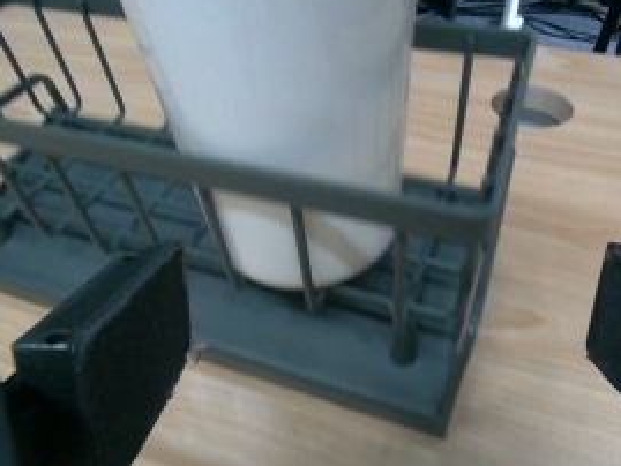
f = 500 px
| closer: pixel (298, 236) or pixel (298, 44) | pixel (298, 44) |
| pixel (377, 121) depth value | 4.9 inches |
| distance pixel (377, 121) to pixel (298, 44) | 1.2 inches |
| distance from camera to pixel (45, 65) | 16.1 inches |
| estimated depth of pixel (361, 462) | 6.6 inches |
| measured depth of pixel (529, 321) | 7.8 inches |
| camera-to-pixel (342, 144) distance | 4.8 inches |
